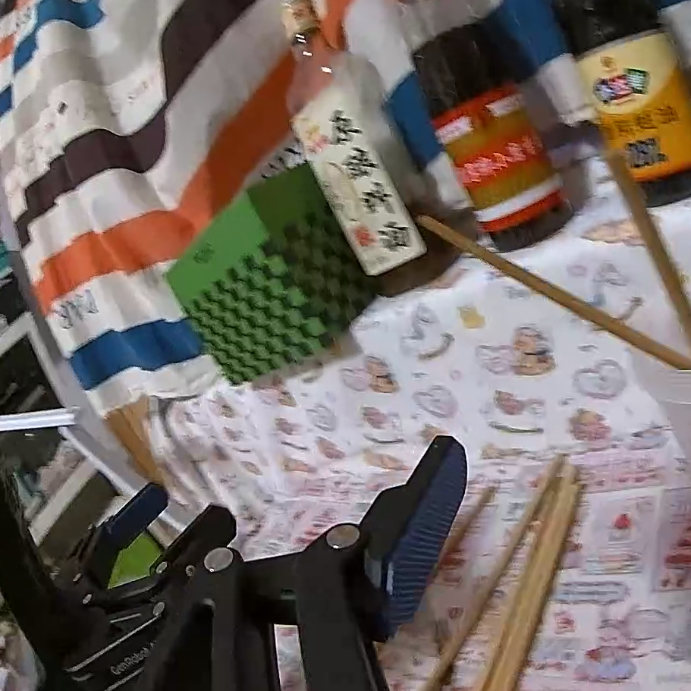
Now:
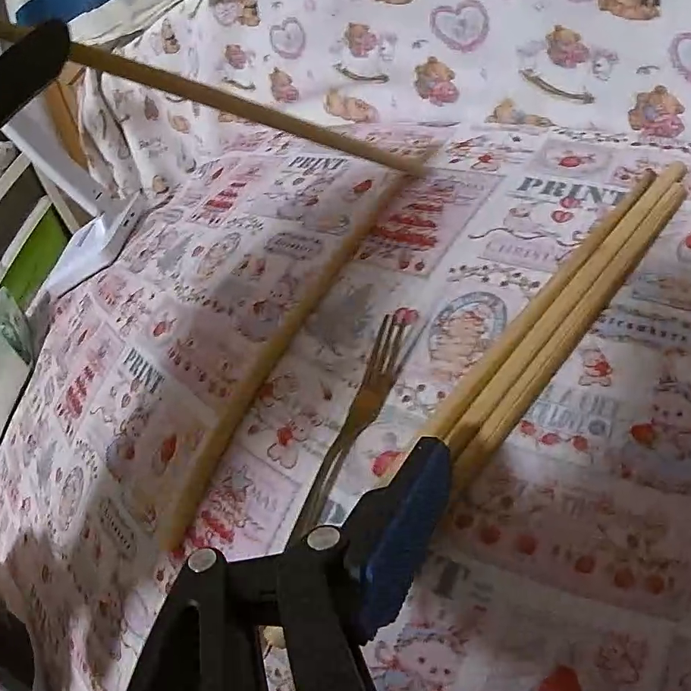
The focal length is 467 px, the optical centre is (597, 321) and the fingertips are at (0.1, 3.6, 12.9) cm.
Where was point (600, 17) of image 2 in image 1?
[519, 379]
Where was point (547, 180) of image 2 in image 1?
[525, 502]
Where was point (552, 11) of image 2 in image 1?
[489, 383]
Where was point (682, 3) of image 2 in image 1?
[565, 352]
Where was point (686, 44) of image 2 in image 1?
[582, 377]
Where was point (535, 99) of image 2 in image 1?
[506, 438]
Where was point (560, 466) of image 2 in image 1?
[549, 680]
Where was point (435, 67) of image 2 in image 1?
[432, 430]
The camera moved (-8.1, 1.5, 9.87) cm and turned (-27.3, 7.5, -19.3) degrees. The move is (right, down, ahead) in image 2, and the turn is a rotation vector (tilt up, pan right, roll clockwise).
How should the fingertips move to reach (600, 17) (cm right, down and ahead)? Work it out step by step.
Match in image 1: (519, 379)
Lens distortion: large, but it has little effect on this depth
With the camera's turn undone = (519, 379) rotated by (27.3, -7.5, 19.3) degrees = (470, 106)
Parallax in x = 470 − 600 = -130 px
Pixels from centre = 470 − 597 = -127 px
Depth = (focal length × move right − pixels from centre × move ahead) / parallax = (467 × (-8.1) − (-127) × 9.87) / (-130) = (-3782.7 − (-1253.49)) / (-130) = -2529.21 / (-130) = 19.5 cm
Right of the camera ≈ 0.2 cm
Down from the camera ≈ -15.0 cm
From the fingertips = (right, down, depth) − fingertips = (0.2, -15.0, 19.5) − (0.1, 3.6, 12.9) = (0.1, -18.6, 6.6) cm
Between the fingers? no
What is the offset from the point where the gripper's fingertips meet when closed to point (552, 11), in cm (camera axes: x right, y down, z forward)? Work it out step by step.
Match in image 1: (489, 383)
Lens distortion: large, but it has little effect on this depth
With the camera's turn undone = (489, 383) rotated by (27.3, -7.5, 19.3) degrees = (436, 98)
Parallax in x = 436 − 552 = -116 px
Pixels from centre = 436 − 597 = -161 px
Depth = (focal length × move right − pixels from centre × move ahead) / parallax = (467 × (-8.1) − (-161) × 9.87) / (-116) = (-3782.7 − (-1589.07)) / (-116) = -2193.63 / (-116) = 18.9 cm
Right of the camera ≈ -2.2 cm
Down from the camera ≈ -15.0 cm
From the fingertips = (right, down, depth) − fingertips = (-2.2, -15.0, 18.9) − (0.1, 3.6, 12.9) = (-2.3, -18.6, 6.0) cm
Between the fingers? no
